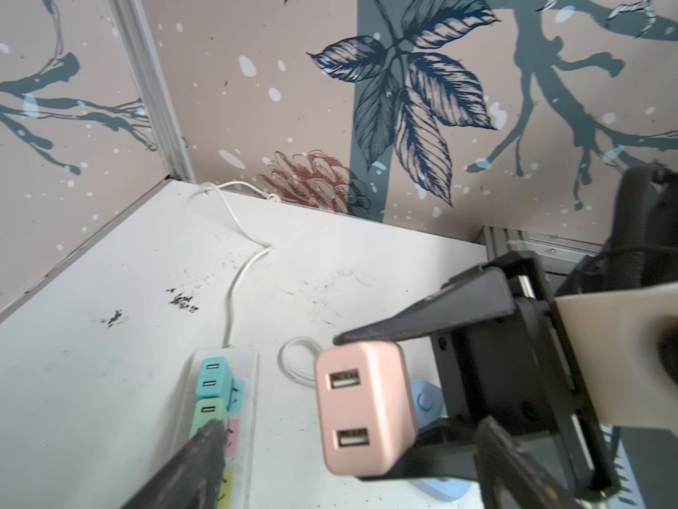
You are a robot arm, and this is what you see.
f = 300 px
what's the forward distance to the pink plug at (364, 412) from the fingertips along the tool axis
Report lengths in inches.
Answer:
That'd be 0.4 inches.
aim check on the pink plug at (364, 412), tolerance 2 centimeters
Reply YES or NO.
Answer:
YES
